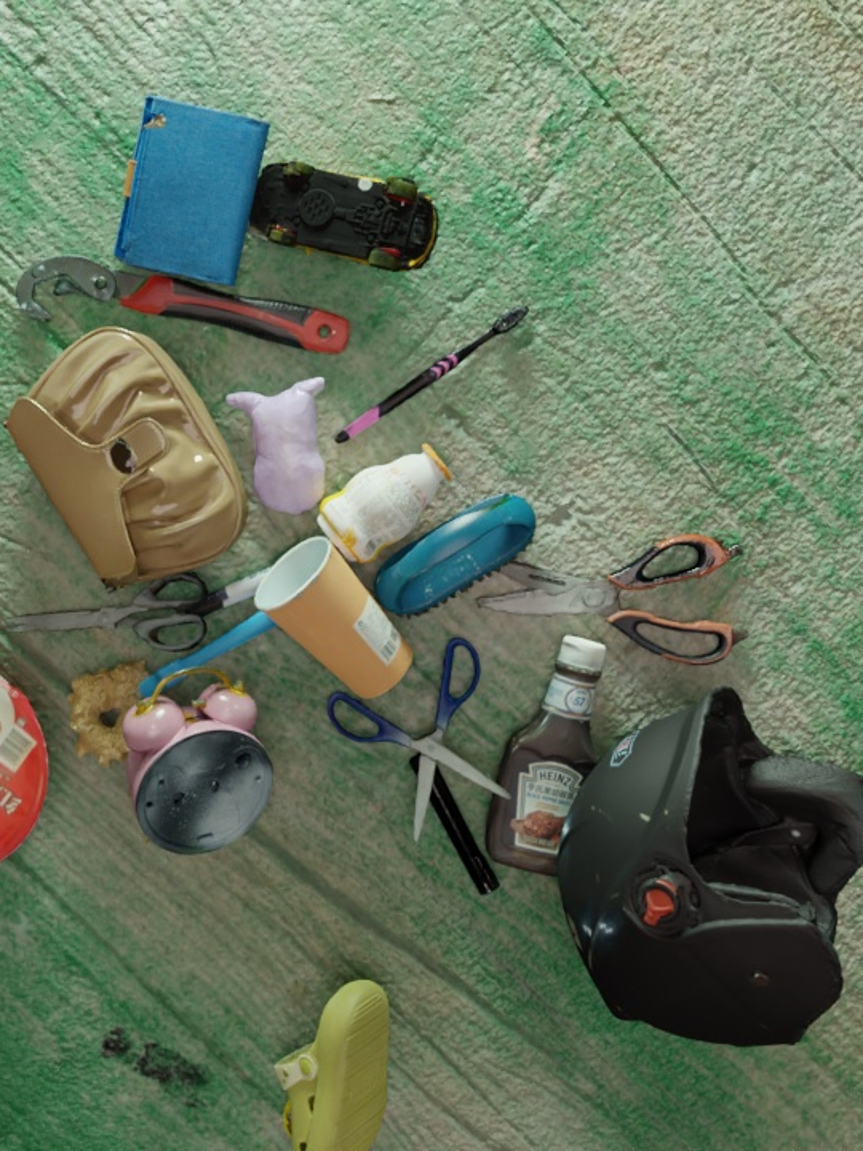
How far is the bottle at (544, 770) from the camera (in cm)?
120.9
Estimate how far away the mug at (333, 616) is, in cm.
117.8
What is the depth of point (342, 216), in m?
1.14
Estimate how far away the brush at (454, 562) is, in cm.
117.5
